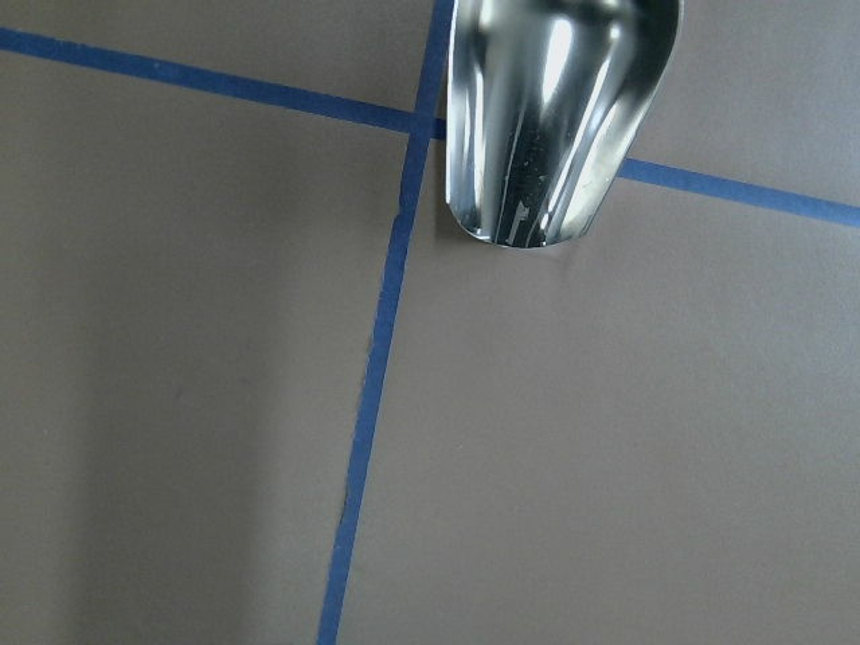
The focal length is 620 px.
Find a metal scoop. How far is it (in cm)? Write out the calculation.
Position in the image: (524, 135)
Edges: (448, 123), (638, 123)
Size in pixels = 638 - 448 = 190 px
Real size ≈ 8.7 cm
Depth = focal length × real size / size in pixels = 620 × 8.7 / 190 = 28.4 cm
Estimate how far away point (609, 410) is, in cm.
32.4
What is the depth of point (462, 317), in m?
0.313
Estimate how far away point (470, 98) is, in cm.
28.4
